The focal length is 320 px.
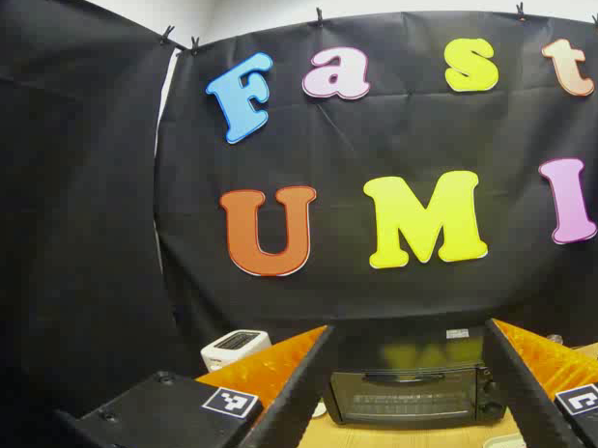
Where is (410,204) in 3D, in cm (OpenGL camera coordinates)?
(30.2, 6.0, -80.0)

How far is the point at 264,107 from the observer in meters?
0.96

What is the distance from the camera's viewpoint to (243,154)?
0.96m

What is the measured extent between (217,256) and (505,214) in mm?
855

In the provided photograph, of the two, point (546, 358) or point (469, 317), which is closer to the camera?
point (546, 358)

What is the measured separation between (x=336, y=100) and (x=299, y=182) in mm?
314

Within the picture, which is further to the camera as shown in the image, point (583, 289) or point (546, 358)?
point (583, 289)

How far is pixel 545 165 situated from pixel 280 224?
0.80 m

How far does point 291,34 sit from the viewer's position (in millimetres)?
964

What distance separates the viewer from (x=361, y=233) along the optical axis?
2.725 feet

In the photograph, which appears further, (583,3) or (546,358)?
(583,3)

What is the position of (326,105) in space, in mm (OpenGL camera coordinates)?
(66, 419, -910)

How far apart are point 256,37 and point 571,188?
126.3 centimetres

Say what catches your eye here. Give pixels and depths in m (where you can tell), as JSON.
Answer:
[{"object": "white toaster", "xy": [234, 346], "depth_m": 0.712}, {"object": "black electric oven", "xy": [411, 394]}]

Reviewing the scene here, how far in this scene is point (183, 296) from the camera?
96.1 centimetres

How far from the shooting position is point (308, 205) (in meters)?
0.89

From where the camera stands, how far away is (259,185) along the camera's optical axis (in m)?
0.93

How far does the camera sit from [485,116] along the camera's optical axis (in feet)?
2.45
